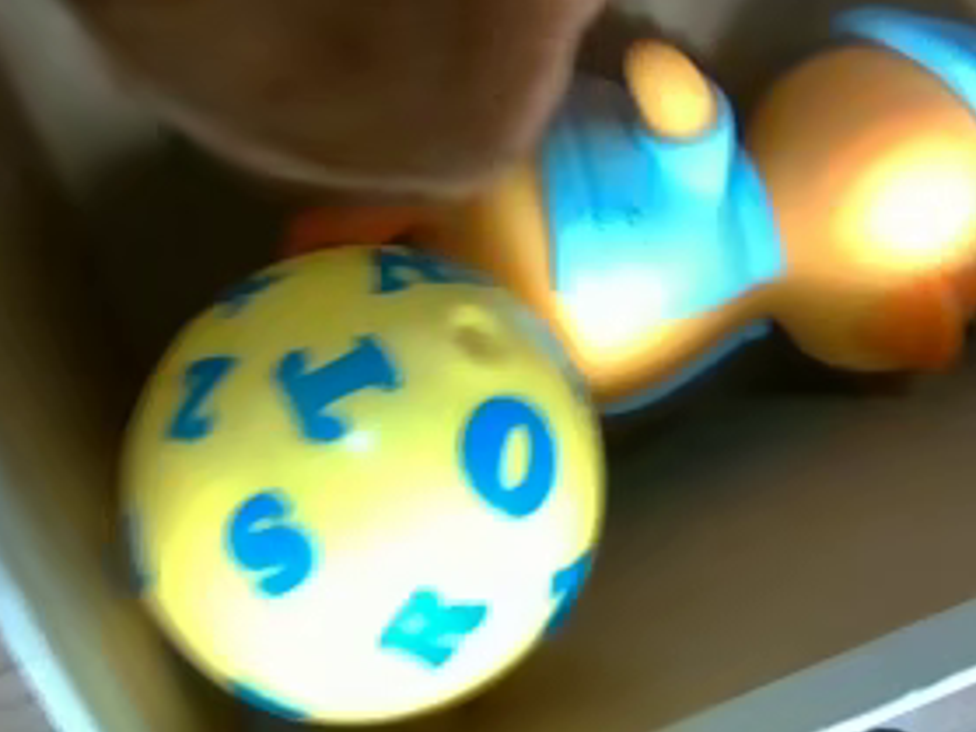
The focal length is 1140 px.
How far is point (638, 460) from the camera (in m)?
0.207
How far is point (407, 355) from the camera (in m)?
0.140
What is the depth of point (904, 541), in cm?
15.2
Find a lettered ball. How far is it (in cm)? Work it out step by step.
Pixel: (362, 446)
Opposite edges: (124, 486), (599, 486)
Span in pixels = 599 - 124 = 475 px
Actual span ~ 6.2 cm
Depth = focal length * actual span / span in pixels = 1140 * 6.2 / 475 = 14.9 cm
